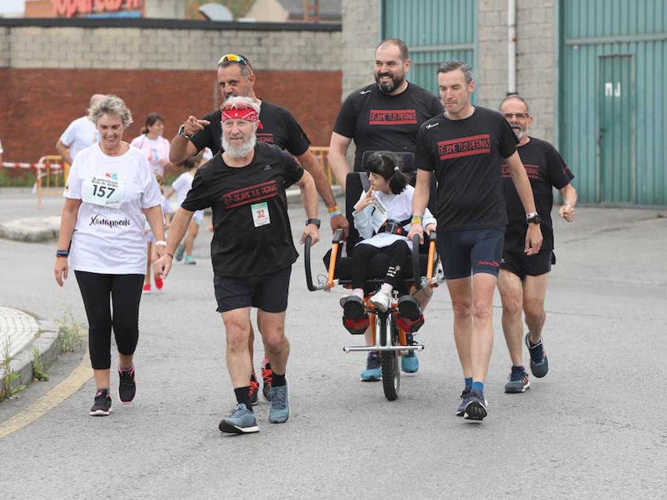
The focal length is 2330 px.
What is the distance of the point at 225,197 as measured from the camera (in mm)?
13227

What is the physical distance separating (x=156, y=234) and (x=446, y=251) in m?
1.77

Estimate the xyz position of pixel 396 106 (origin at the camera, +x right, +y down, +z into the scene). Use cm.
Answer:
(42, -96, 1548)

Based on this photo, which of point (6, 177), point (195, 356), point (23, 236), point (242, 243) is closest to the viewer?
point (242, 243)

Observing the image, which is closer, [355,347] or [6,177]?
[355,347]

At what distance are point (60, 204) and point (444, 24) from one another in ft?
42.5

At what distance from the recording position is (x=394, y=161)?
1504cm

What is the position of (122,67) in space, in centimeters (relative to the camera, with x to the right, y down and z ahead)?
(-614, -530, 6778)

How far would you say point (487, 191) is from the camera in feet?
45.4

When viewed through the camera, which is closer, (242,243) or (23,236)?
(242,243)

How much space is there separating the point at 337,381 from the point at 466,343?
181cm

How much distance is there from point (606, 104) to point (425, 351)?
21671 millimetres

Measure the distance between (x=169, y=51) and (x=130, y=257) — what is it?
177ft

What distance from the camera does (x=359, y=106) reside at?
15.6m

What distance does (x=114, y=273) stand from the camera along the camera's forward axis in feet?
46.1

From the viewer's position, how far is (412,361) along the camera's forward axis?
53.6ft

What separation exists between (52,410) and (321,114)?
56.6m

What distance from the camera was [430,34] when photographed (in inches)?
1711

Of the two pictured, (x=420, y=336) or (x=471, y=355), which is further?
(x=420, y=336)

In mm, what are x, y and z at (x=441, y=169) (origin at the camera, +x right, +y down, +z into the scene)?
(649, -484, 13971)

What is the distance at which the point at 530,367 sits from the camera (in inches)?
622

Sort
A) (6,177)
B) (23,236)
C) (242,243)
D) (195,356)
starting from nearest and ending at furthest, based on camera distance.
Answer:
(242,243) < (195,356) < (23,236) < (6,177)

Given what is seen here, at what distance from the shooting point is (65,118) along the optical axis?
224 feet
